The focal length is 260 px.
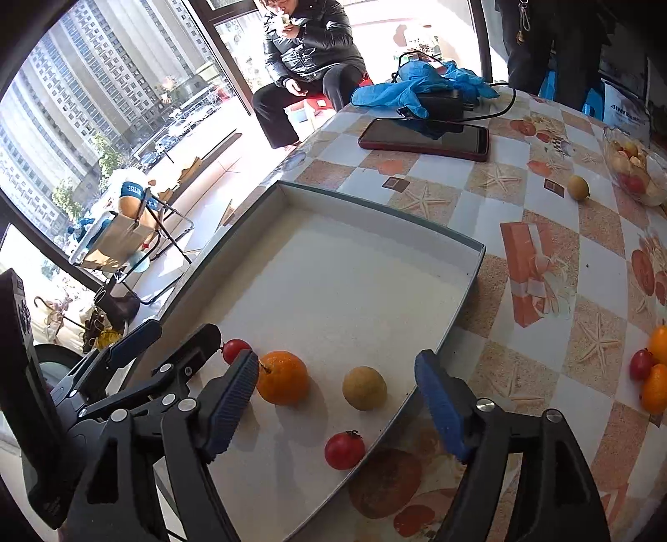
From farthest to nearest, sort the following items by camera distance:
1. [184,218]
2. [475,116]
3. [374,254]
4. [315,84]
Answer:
[184,218]
[315,84]
[475,116]
[374,254]

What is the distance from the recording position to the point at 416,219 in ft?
0.565

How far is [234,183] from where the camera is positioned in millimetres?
1484

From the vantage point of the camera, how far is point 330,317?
0.190 meters

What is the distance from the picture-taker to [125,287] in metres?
1.254

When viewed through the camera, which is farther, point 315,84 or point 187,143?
point 187,143

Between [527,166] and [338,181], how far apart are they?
0.724ft

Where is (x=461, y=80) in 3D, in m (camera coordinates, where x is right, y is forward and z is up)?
(0.194, 0.270, 0.318)

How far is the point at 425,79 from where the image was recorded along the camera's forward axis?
252 millimetres

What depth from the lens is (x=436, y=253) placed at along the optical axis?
0.596 feet

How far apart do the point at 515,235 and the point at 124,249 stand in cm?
138.4

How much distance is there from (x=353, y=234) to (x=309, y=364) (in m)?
0.117

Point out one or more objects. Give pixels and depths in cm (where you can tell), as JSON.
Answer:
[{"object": "glass fruit bowl", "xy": [634, 171]}, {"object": "tan round fruit", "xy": [364, 388], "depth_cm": 13.5}, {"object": "dark phone", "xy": [423, 139], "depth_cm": 26.0}, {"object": "tray", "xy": [354, 284], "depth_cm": 19.8}]

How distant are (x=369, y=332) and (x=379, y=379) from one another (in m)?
0.041

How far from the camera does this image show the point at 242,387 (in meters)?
0.090

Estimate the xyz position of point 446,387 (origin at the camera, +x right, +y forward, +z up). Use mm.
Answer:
(39, 80, -36)

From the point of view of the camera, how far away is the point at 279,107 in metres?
1.119

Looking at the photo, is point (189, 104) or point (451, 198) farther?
point (189, 104)
